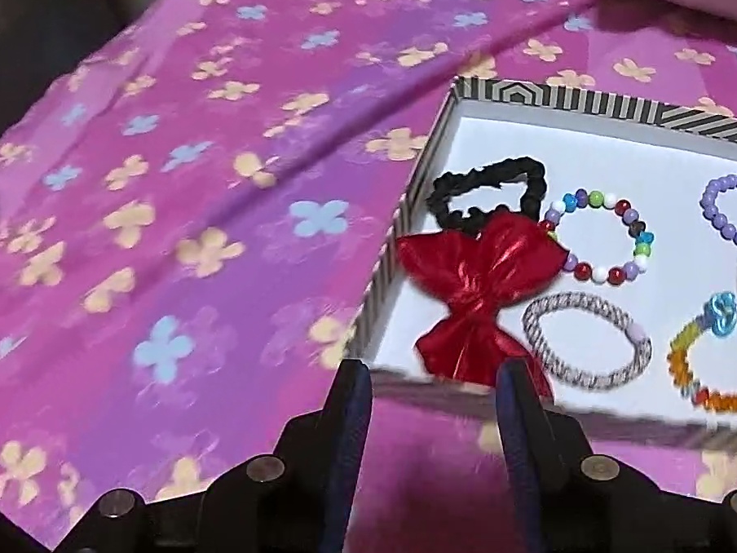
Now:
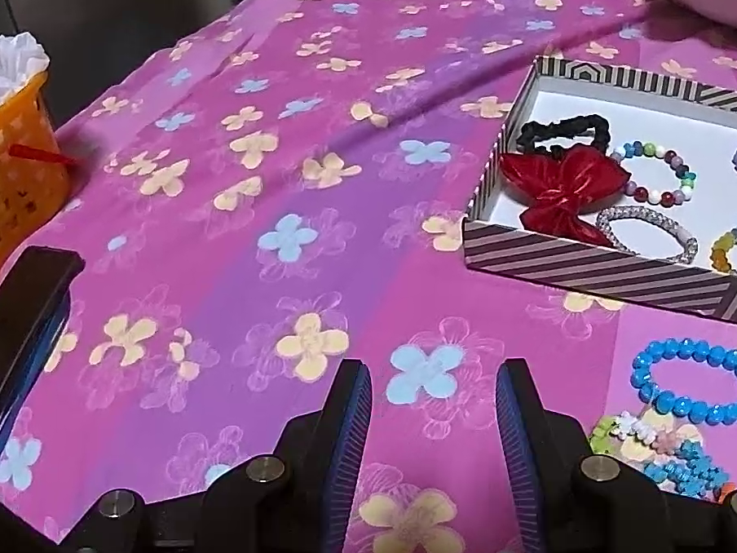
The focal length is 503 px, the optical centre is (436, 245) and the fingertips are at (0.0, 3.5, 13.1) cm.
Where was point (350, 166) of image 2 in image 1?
[232, 244]
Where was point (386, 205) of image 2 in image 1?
[269, 302]
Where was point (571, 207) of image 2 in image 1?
[488, 313]
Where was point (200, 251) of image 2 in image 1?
[78, 365]
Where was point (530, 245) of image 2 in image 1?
[432, 389]
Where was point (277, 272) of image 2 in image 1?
[153, 397]
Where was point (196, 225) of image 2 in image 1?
[71, 332]
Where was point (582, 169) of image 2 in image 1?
[506, 249]
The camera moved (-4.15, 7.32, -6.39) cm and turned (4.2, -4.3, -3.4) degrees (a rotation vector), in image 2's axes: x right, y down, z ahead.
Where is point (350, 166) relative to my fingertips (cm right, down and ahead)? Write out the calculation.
In image 1: (232, 244)
Lens distortion: small
Corrected for the turn = (232, 244) rotated by (-4.2, 4.3, 3.4) degrees = (274, 270)
Shift in y = 270 − 166 = 104 px
Pixels from centre = 270 − 245 = 25 px
Depth = (focal length × move down − pixels from centre × move ahead) / shift = (503 × 7.32 − 25 × (-6.39)) / 104 = (3681.96 − (-159.75)) / 104 = 3841.71 / 104 = 36.9 cm
Right of the camera = (x − centre x) × depth / focal length = (350 − 436) × 36.9 / 503 = -6.3 cm
Down from the camera = (y − centre y) × depth / focal length = (166 − 245) × 36.9 / 503 = -5.8 cm
Offset = (right, down, depth) − fingertips = (-6.3, -5.8, 36.9) − (0.0, 3.5, 13.1) = (-6.3, -9.3, 23.8) cm
Would the fingertips close on that exact spot? no
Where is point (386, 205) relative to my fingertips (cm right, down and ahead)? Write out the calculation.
In image 1: (269, 302)
Lens distortion: small
Corrected for the turn = (269, 302) rotated by (-4.2, 4.3, 3.4) degrees = (304, 329)
Shift in y = 329 − 205 = 124 px
Pixels from centre = 329 − 245 = 84 px
Depth = (focal length × move down − pixels from centre × move ahead) / shift = (503 × 7.32 − 84 × (-6.39)) / 124 = (3681.96 − (-536.76)) / 124 = 4218.72 / 124 = 34.0 cm
Right of the camera = (x − centre x) × depth / focal length = (386 − 436) × 34.0 / 503 = -3.4 cm
Down from the camera = (y − centre y) × depth / focal length = (205 − 245) × 34.0 / 503 = -2.7 cm
Offset = (right, down, depth) − fingertips = (-3.4, -2.7, 34.0) − (0.0, 3.5, 13.1) = (-3.4, -6.2, 20.9) cm
Would the fingertips close on that exact spot? no
